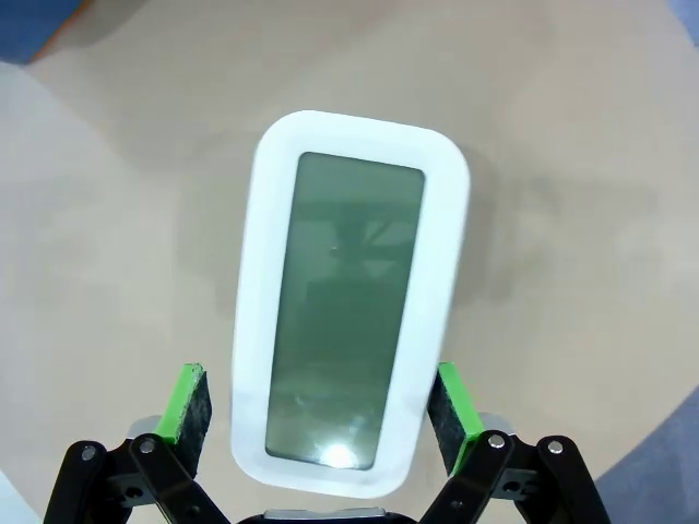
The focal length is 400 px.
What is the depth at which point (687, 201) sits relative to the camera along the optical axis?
16.0 cm

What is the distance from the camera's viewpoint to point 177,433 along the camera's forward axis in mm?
98

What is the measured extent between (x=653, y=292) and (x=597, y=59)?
4.94 inches

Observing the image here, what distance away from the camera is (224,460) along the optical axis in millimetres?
186

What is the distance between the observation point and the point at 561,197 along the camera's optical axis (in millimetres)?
163

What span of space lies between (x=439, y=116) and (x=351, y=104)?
39mm

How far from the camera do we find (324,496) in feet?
0.613

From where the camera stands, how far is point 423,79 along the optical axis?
0.158m

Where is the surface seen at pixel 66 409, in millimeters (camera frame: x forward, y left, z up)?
(188, 175, -87)

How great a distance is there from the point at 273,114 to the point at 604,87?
0.163 metres

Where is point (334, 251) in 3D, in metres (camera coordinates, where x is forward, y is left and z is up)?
(0.125, 0.005, 0.006)

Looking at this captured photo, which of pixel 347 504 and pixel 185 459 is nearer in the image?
pixel 185 459

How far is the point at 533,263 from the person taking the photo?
16.8 cm

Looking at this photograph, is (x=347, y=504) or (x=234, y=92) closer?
(x=234, y=92)

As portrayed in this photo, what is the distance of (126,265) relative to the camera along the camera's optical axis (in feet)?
0.569

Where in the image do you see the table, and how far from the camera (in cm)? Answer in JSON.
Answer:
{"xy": [568, 262], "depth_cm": 16.7}

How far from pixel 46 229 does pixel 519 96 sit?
252 mm

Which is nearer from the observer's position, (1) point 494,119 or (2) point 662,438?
(1) point 494,119
